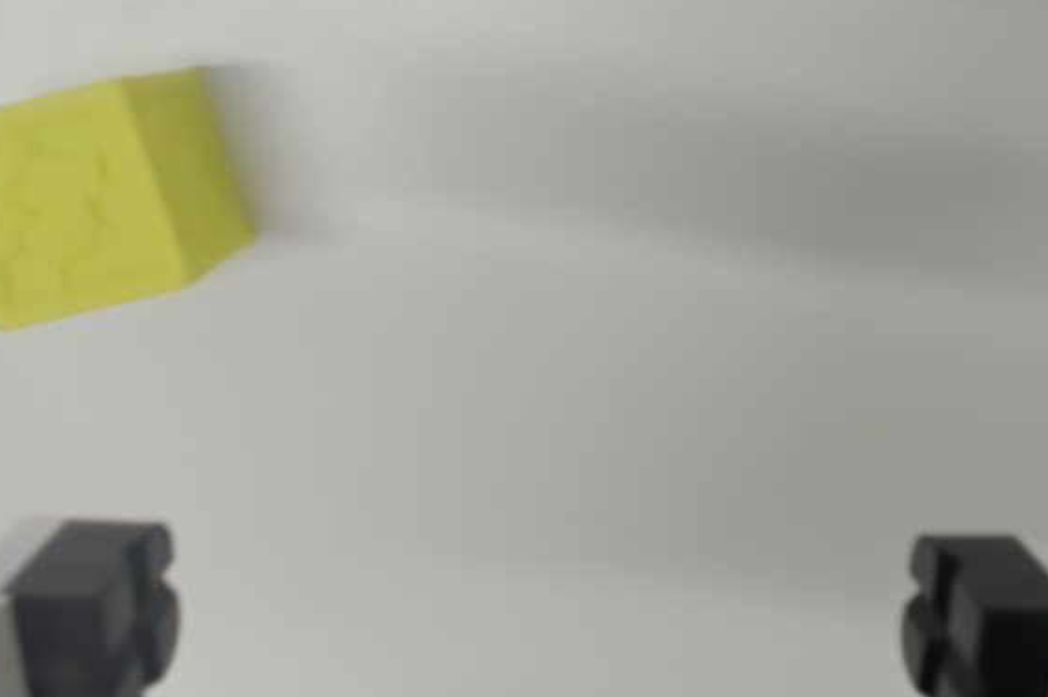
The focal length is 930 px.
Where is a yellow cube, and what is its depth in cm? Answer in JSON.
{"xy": [89, 194], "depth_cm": 23.3}
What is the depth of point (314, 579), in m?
0.318
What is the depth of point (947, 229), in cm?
28.1
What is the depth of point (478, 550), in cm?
31.4
